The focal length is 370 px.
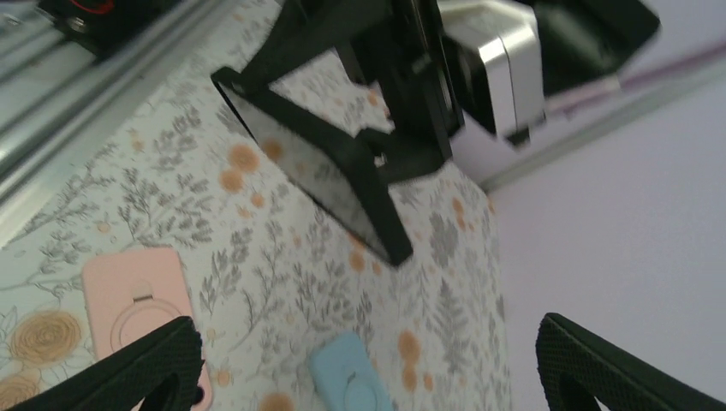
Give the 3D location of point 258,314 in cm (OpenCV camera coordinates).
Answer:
(-11.3, 11.3, 39.1)

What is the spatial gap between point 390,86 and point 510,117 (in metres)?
0.095

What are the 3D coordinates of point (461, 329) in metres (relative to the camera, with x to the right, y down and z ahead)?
(0.163, 0.204, 0.621)

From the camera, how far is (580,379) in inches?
3.00

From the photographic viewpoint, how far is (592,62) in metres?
0.206

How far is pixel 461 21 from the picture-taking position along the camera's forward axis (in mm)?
179

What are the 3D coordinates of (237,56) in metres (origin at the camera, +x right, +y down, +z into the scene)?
(-0.184, -0.220, 0.529)

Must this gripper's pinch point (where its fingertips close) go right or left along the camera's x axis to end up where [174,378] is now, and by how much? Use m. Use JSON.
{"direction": "left", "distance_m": 0.045}

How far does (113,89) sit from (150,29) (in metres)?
0.112

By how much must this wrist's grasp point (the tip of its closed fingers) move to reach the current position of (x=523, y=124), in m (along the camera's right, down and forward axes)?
(0.067, -0.071, 0.065)

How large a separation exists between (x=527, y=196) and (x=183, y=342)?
2.921ft

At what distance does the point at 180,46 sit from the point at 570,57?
456 millimetres

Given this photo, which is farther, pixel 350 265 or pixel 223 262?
pixel 350 265

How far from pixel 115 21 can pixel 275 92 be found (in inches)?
14.34

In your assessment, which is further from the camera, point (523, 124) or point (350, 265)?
point (350, 265)

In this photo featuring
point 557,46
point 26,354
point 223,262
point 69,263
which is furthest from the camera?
point 223,262

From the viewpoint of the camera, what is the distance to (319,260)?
0.476 m

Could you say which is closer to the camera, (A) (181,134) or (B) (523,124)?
(B) (523,124)

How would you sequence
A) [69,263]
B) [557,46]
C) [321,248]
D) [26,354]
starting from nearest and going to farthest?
[557,46] → [26,354] → [69,263] → [321,248]

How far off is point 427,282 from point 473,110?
0.468 m

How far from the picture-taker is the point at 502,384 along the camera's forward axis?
0.634 metres

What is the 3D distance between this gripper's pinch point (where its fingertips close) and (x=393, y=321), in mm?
445

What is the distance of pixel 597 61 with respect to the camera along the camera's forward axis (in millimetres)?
205

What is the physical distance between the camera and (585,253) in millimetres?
682

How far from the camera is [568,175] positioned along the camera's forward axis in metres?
0.807

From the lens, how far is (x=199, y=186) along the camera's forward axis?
405 mm

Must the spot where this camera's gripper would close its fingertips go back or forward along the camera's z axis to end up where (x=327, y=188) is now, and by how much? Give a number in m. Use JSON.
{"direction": "forward", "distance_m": 0.070}
